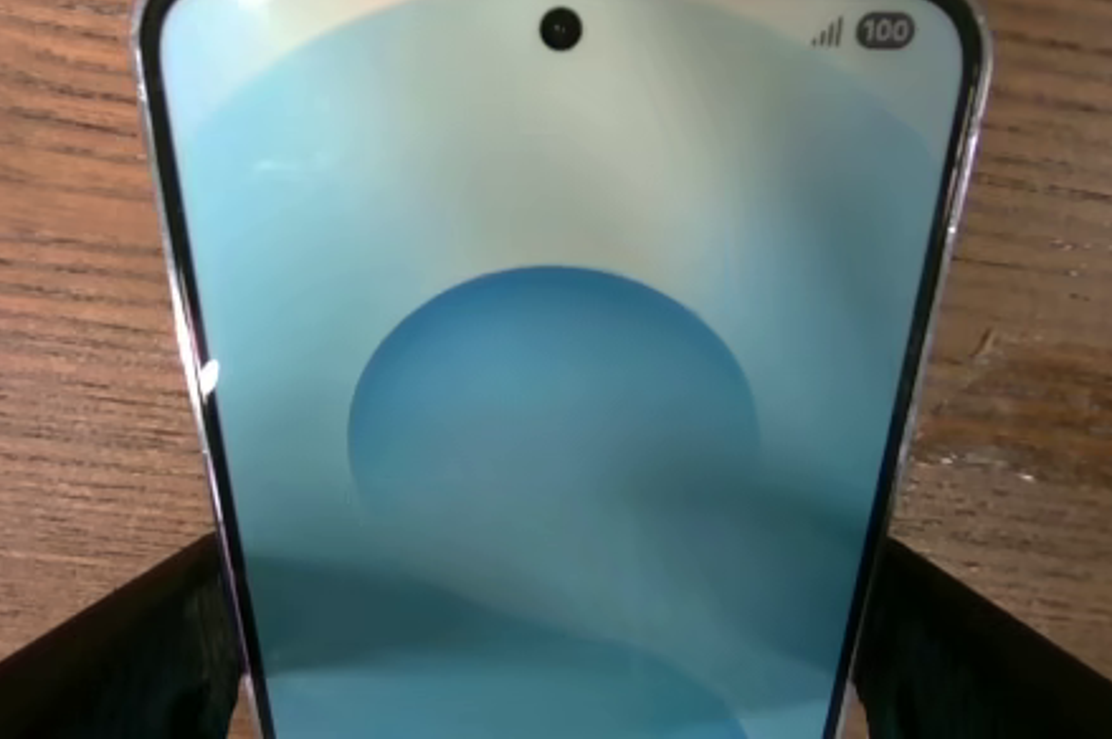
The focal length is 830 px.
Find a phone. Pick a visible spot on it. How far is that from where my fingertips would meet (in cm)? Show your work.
Where the fingertips would meet: pixel (556, 576), depth: about 9.5 cm
Phone: pixel (558, 183), depth: about 6.9 cm
Forward = object depth - fingertip depth = 6.9 - 9.5 = -2.6 cm
Right of the fingertips: about 0.0 cm
Down from the fingertips: about -4.2 cm
Total distance = sqrt(forward^2 + right^2 + down^2) = sqrt((-2.6)^2 + 0.0^2 + (-4.2)^2) = 4.9 cm
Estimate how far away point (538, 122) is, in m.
0.067
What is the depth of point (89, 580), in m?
0.098
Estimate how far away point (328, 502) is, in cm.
8.0
